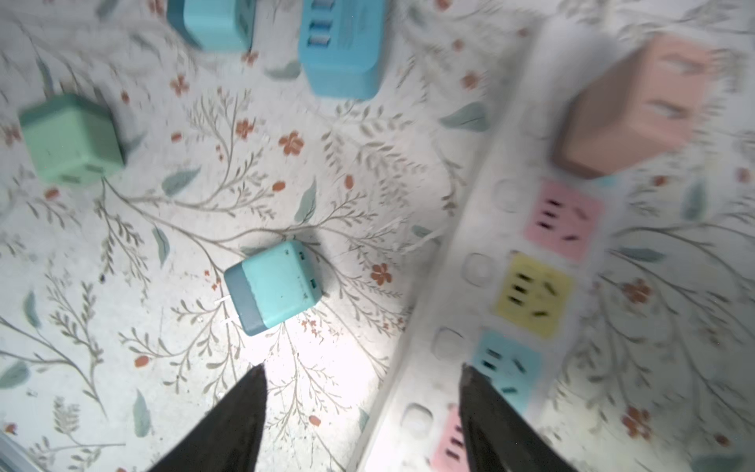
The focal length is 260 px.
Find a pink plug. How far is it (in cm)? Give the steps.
Location: (637, 106)
Endpoints: (608, 70), (667, 151)
Size in pixels = sqrt((667 - 608)**2 + (151 - 70)**2) = 100 px
True size ~ 4.1 cm
Distance = focal length * true size / size in pixels = 260 * 4.1 / 100 = 10.7 cm
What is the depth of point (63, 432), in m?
0.184
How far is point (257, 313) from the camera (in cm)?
15.5
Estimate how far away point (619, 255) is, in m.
0.170
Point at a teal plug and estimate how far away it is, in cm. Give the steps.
Location: (271, 286)
Endpoints: (258, 253), (288, 318)
Size in pixels = sqrt((288 - 258)**2 + (318 - 253)**2) = 72 px
True size ~ 4.0 cm
Distance = focal length * true size / size in pixels = 260 * 4.0 / 72 = 14.4 cm
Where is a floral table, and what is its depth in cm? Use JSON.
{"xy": [286, 171], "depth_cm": 18.5}
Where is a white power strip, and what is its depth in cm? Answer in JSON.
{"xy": [482, 286], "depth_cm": 14.4}
